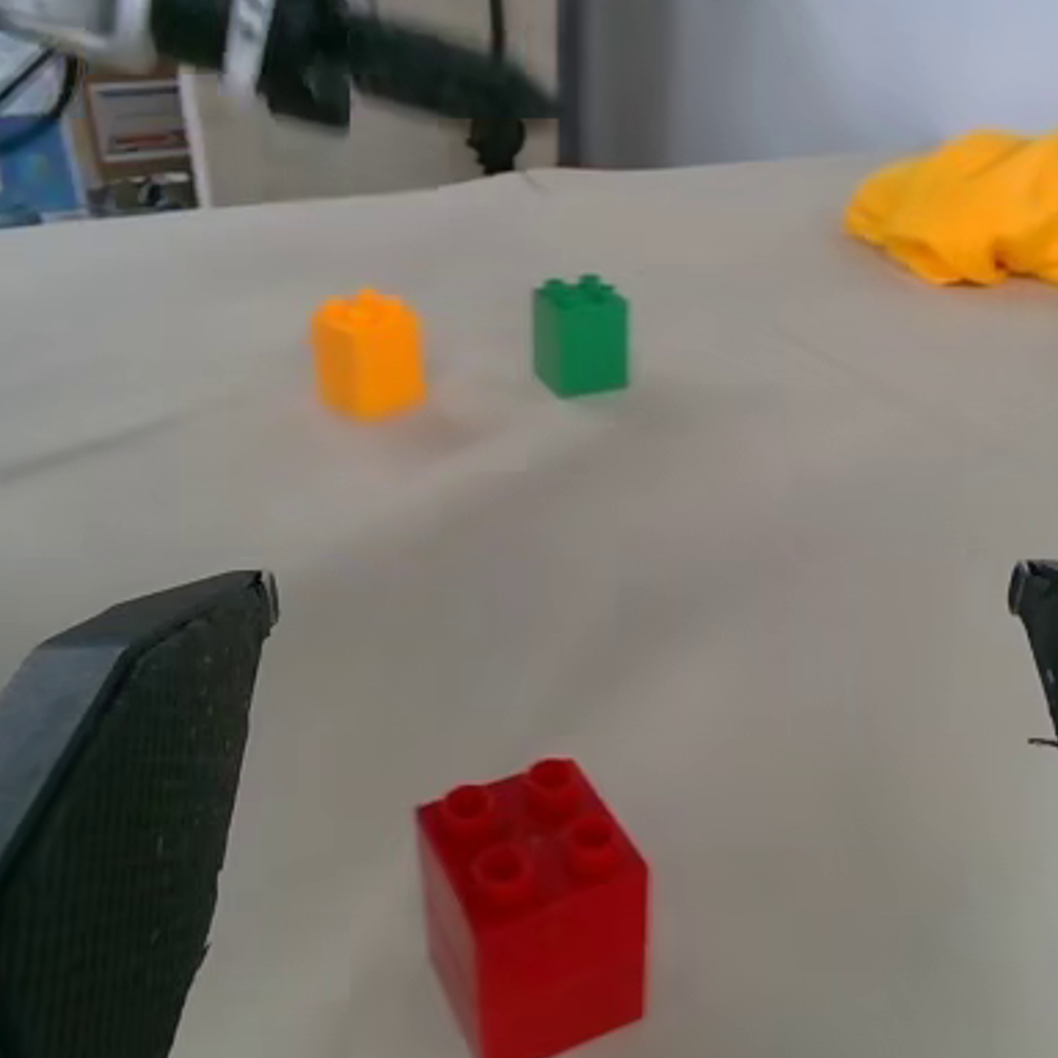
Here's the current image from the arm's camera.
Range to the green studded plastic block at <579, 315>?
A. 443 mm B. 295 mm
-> A.
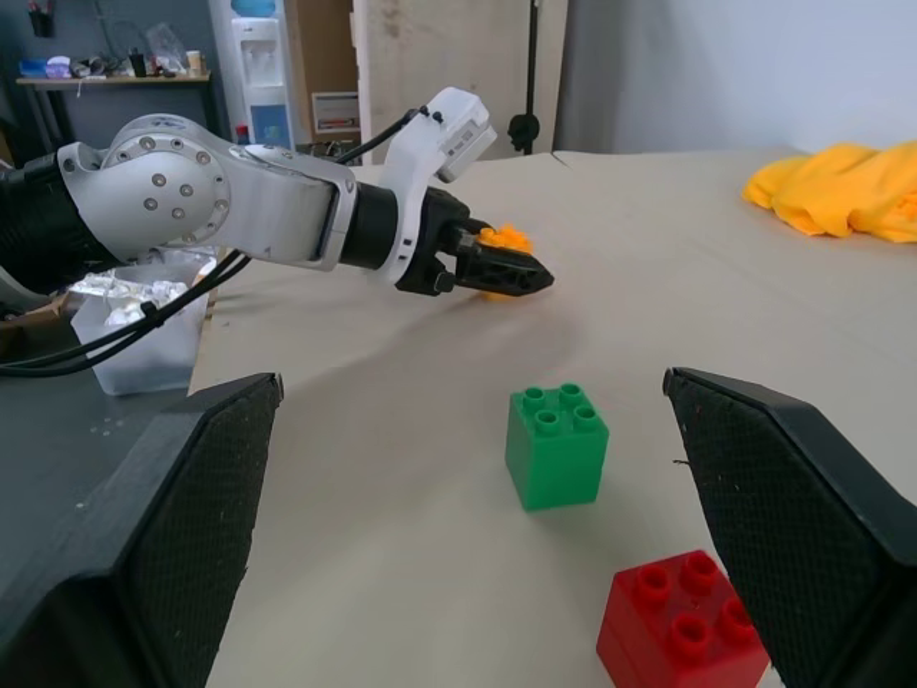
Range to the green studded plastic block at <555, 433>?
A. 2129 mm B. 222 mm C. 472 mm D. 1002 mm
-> B.
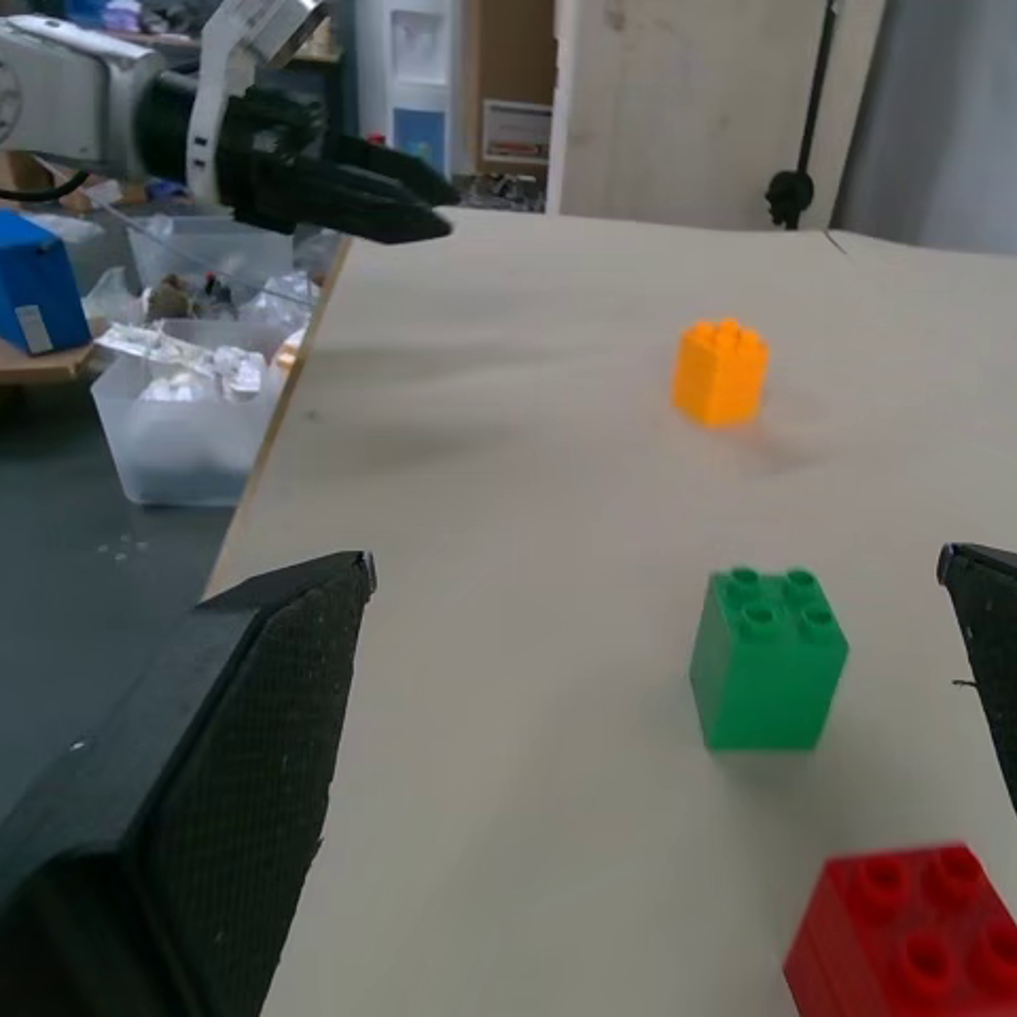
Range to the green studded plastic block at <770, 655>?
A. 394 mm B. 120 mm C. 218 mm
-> C.
